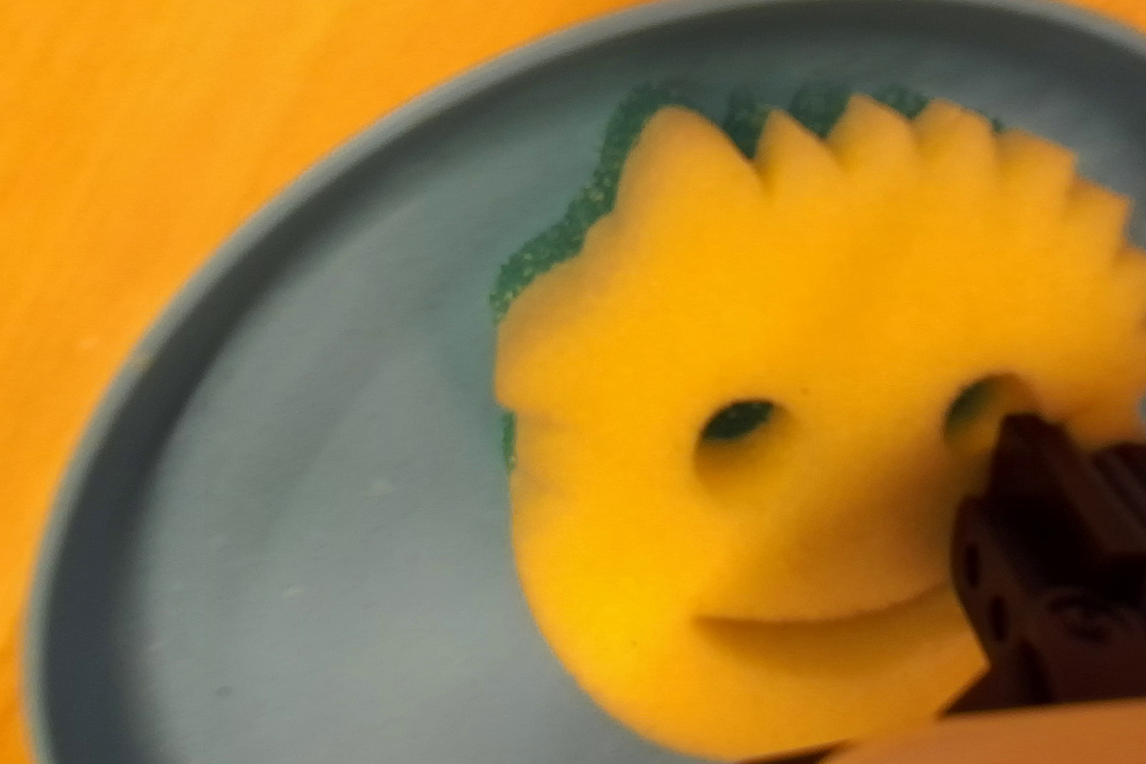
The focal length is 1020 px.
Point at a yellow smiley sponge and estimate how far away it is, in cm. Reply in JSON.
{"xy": [816, 292], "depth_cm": 12.9}
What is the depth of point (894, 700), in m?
0.17
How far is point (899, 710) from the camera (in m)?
0.17
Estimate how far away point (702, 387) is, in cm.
13.2
